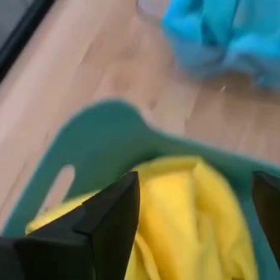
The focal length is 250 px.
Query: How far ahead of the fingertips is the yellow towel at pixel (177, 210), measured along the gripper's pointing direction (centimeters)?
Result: 6.7 centimeters.
